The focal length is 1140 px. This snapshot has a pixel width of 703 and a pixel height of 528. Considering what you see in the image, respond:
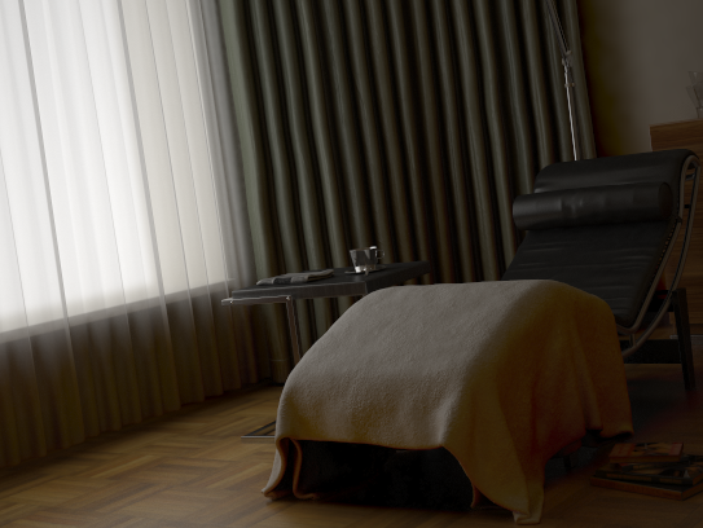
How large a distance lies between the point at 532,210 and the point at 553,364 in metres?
1.14

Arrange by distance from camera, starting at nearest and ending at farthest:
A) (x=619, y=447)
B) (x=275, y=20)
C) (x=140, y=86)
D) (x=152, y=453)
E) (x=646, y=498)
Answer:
(x=646, y=498)
(x=619, y=447)
(x=152, y=453)
(x=140, y=86)
(x=275, y=20)

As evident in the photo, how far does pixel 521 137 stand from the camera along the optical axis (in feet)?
16.1

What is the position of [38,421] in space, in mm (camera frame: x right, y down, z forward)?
(-1065, 534, 3925)

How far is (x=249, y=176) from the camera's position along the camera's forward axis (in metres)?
4.79

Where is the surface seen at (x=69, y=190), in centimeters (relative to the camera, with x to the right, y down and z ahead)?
(-102, -26, 414)

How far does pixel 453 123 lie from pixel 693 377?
1.63 meters

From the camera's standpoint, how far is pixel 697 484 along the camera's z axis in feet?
8.97

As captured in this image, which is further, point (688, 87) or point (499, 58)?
point (499, 58)

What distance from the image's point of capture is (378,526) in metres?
2.82

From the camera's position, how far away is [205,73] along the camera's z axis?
4.71 meters

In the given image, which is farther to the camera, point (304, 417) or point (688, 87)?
point (688, 87)

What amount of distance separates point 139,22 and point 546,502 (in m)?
2.57

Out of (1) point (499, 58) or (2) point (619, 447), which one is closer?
(2) point (619, 447)

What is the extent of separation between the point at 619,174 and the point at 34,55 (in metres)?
2.10

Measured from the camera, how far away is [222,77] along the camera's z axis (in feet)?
15.7

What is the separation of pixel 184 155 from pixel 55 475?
1.39 m

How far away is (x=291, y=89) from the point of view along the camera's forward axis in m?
4.73

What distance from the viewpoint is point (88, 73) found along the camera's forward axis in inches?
165

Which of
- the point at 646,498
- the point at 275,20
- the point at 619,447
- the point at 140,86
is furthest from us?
the point at 275,20

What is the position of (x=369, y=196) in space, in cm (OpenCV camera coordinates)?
(8, -29, 485)

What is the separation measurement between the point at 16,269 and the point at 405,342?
1570 mm

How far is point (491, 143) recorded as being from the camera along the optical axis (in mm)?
4947
